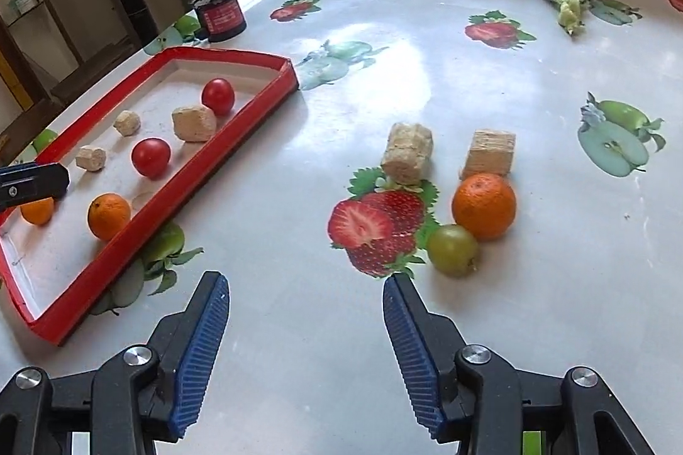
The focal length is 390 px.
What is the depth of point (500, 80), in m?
0.29
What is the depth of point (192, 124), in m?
0.31
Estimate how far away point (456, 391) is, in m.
0.07
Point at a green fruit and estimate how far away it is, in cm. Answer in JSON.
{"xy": [452, 249], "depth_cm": 18.0}
